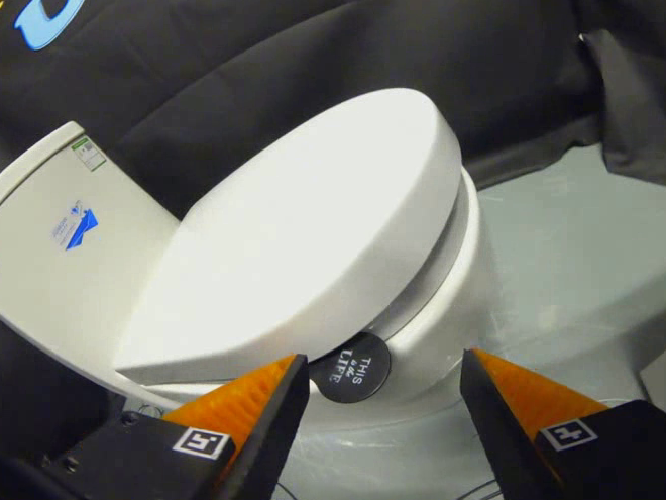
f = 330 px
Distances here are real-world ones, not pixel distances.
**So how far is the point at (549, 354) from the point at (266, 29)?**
92.0 cm

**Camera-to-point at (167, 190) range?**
82.1 cm

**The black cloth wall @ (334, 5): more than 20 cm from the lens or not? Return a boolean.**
True

